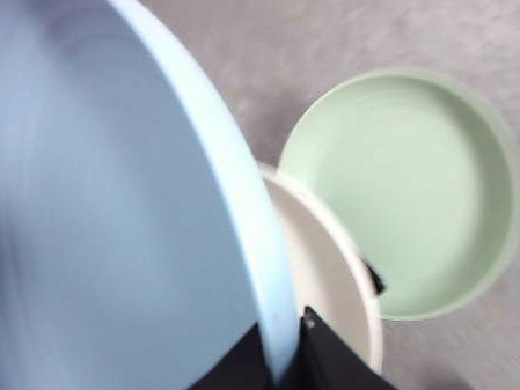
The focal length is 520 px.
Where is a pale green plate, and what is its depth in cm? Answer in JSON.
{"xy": [414, 160], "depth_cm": 41.9}
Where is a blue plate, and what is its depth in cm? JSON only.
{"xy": [121, 241], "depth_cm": 18.1}
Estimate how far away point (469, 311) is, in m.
0.507
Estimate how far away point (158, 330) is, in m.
0.174
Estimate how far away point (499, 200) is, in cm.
38.9
